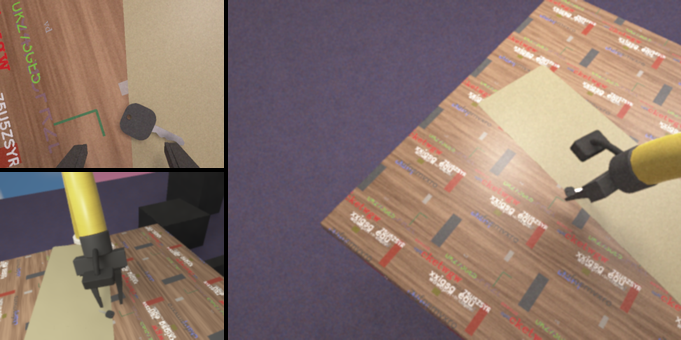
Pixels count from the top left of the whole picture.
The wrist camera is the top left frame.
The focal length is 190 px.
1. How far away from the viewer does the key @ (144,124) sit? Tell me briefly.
Depth: 5.1 inches.
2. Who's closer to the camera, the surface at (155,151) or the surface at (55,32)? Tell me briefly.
That would be the surface at (155,151).
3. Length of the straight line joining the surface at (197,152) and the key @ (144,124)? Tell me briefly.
It comes to 1.6 inches.
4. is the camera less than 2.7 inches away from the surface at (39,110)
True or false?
false
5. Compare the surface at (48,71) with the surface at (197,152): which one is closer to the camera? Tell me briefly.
It looks like the surface at (197,152) is nearer.
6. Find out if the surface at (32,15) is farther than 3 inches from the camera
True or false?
true
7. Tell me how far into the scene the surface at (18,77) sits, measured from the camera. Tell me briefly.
6.2 inches.
